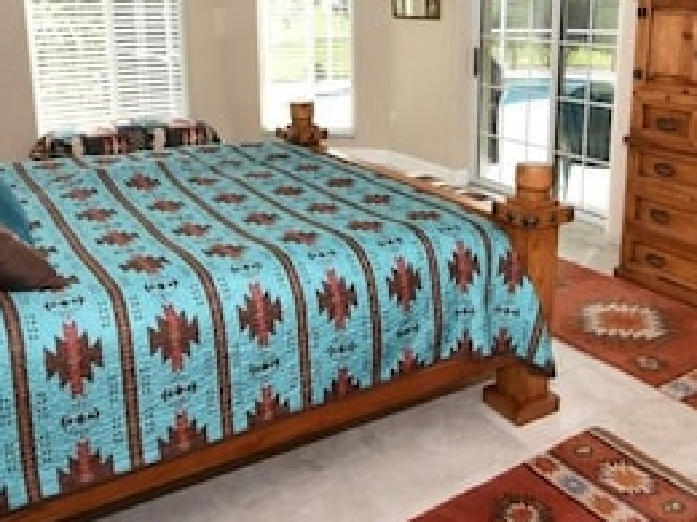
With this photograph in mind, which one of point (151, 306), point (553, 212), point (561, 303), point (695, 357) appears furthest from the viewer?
point (561, 303)

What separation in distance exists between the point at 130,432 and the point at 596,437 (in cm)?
162

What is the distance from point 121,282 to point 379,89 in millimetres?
4735

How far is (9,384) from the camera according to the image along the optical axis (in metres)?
1.99

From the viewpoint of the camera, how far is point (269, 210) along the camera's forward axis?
287cm

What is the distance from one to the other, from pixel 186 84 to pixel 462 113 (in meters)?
2.62

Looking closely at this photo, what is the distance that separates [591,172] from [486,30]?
4.89 ft

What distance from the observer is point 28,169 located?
3616 mm

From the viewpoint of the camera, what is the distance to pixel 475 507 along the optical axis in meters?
2.43

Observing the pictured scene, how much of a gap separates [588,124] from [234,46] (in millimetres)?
3469

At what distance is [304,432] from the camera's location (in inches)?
97.9

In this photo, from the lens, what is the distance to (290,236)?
8.35 ft

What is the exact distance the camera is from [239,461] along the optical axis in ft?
8.45

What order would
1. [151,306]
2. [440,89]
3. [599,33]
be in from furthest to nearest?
[440,89] → [599,33] → [151,306]

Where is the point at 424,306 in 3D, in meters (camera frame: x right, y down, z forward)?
(0.27, 0.14, 2.53)

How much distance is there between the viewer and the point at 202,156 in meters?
3.83

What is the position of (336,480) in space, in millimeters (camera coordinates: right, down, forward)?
(-23, 715, 2621)

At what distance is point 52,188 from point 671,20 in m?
3.09

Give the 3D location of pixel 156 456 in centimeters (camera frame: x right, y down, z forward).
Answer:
(-52, 53, 223)

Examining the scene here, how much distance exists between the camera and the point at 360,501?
98.9 inches

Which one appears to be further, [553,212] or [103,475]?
[553,212]

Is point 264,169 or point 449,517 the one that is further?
point 264,169

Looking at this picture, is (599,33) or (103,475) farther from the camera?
(599,33)
